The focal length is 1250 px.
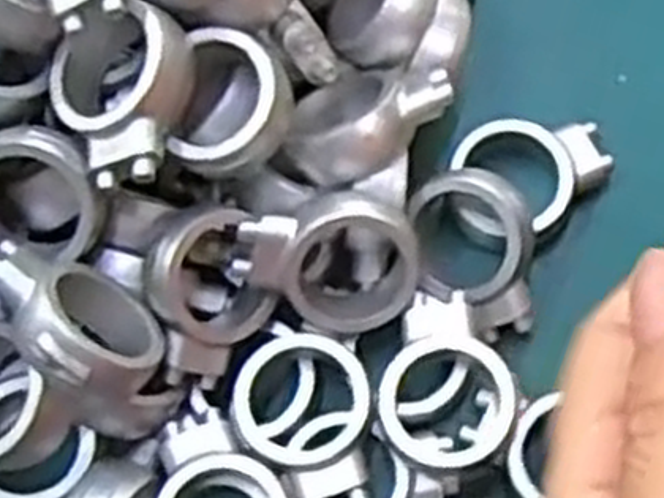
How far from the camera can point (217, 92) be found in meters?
0.25

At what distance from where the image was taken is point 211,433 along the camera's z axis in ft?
0.77

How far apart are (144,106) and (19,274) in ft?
0.12

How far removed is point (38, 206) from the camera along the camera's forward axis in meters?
0.24

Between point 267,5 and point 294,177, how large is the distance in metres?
0.03

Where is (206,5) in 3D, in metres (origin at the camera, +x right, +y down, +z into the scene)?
(-0.023, -0.044, 0.234)

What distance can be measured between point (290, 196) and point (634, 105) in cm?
8.1

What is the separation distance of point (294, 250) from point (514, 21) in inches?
3.13

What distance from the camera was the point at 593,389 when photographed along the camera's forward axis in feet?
0.71

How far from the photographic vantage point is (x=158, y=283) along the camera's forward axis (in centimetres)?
23.4

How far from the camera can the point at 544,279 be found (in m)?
0.26

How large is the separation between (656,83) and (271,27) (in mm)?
87

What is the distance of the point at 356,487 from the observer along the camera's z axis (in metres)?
0.23

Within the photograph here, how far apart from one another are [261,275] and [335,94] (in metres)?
0.04

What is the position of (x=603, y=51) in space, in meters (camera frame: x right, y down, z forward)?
(0.059, -0.043, 0.274)

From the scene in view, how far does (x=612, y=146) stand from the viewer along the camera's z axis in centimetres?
26.5

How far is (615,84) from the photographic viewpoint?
271mm

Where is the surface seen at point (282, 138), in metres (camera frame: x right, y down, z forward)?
(-0.009, -0.021, 0.238)
